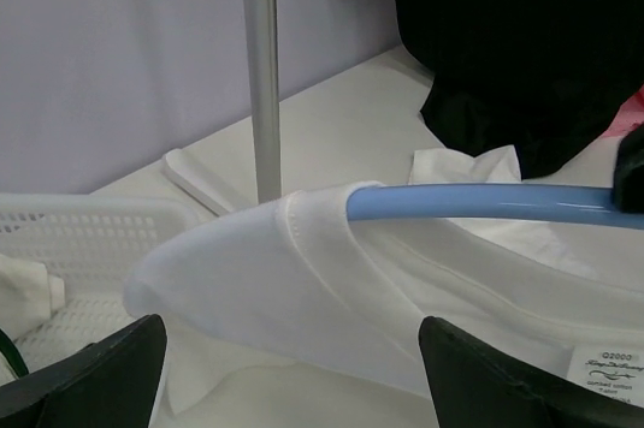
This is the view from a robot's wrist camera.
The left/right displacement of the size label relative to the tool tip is 11.0 cm right.
